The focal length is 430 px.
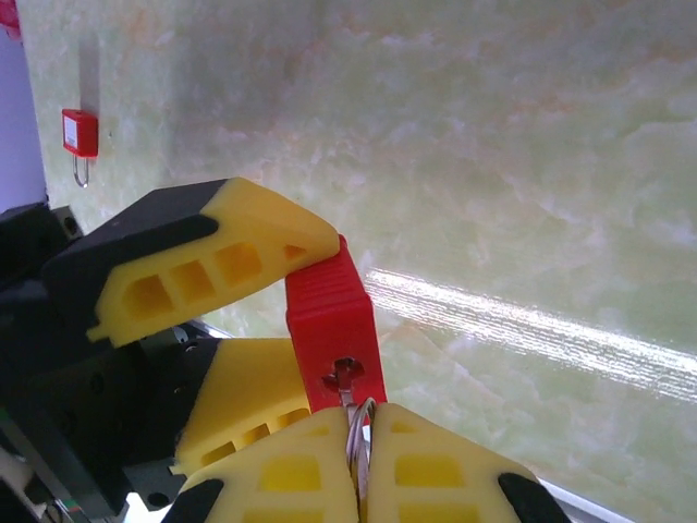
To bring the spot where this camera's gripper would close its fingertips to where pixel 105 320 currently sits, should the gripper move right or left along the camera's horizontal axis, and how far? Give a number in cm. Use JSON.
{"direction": "left", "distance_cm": 6.0}

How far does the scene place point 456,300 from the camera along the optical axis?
275 mm

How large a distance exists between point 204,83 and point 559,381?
354 mm

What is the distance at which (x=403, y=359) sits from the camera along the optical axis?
0.31 meters

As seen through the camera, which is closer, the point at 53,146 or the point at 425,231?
the point at 425,231

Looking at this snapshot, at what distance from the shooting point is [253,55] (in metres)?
0.32

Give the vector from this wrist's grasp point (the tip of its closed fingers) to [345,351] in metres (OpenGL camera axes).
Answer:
(-0.003, 0.015, -0.008)

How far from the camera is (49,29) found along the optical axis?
0.49 metres

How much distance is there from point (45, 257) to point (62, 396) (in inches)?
1.58

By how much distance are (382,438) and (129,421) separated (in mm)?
96

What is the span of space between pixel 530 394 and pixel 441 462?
0.719 feet

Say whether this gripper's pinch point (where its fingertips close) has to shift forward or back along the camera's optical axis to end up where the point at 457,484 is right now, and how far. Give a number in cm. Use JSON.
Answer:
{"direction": "back", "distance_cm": 2.9}

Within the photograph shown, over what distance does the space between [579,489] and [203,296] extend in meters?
0.27

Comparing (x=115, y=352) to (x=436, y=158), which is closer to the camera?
(x=115, y=352)

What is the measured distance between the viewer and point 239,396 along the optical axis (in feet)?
0.44

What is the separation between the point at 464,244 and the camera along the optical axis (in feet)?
0.87

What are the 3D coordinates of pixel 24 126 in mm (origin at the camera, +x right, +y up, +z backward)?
(-488, 202, -626)

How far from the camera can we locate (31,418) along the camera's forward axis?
0.10 m

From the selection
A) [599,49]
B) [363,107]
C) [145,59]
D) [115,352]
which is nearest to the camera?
[115,352]

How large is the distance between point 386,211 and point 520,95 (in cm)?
10.7

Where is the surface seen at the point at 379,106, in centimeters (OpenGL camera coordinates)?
(1.8, 10.1, -27.5)

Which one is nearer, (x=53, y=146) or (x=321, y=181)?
(x=321, y=181)

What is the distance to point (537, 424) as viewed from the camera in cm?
26.3

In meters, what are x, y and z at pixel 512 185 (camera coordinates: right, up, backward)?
(0.091, 0.043, -0.240)

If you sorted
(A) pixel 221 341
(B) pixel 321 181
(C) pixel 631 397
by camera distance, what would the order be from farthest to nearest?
(B) pixel 321 181 → (C) pixel 631 397 → (A) pixel 221 341

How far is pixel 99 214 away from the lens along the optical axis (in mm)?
515

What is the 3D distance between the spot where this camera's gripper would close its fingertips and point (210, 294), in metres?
0.05
